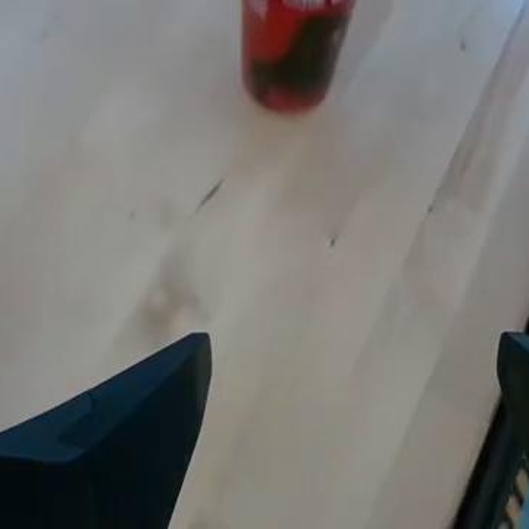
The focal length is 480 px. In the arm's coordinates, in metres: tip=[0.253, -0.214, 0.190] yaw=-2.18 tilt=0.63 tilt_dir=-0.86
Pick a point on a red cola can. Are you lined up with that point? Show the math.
Red cola can: pixel (293, 28)
Going straight down, the gripper lands at: (265, 380)
Gap right in the image ≈ 0.003 m
Gap up in the image ≈ 0.193 m
Image right, in the arm's axes = (cos(yaw), sin(yaw)) = (cos(-2.18), sin(-2.18)) = (-0.572, -0.820)
Image up, in the arm's axes = (-sin(yaw), cos(yaw)) = (0.820, -0.572)
Move = gap right * image right + gap up * image up = 0.003 * (-0.572, -0.820) + 0.193 * (0.820, -0.572) = (0.157, -0.113) m
New position = tip + move = (0.253, -0.214) + (0.157, -0.113) = (0.410, -0.327) m
Length of the move = sqrt(0.157^2 + (-0.113)^2) = 0.193 m
Lined up (within 0.02 m)? 0.193 >= 0.02, so no
